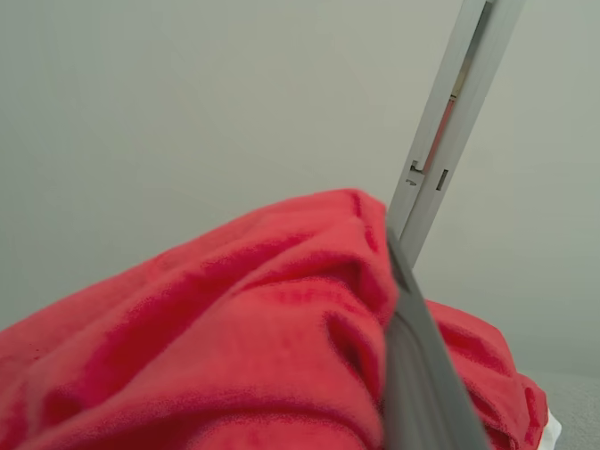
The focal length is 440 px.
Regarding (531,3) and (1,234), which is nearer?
(531,3)

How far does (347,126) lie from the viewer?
2.019 feet

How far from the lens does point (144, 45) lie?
0.55 m

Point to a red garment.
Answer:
(174, 368)

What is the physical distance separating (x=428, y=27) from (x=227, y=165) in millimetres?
338

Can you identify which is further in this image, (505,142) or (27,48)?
(505,142)

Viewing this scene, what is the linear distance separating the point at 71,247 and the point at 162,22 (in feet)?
1.13

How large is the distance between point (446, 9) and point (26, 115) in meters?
0.57

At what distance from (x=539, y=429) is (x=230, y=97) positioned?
500 millimetres

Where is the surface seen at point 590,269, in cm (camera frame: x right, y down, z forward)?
(52.0, 8.2, 74.2)

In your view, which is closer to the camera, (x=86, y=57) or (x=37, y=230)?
(x=86, y=57)

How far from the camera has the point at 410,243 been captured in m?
0.70

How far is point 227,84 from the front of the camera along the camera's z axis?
0.58 m

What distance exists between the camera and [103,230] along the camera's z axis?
0.65 metres

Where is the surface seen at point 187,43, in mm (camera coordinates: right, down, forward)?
(-143, -232, 553)

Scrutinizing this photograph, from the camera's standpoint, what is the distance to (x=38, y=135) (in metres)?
0.59

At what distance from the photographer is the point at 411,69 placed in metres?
0.59

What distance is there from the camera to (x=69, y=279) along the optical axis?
2.239 ft
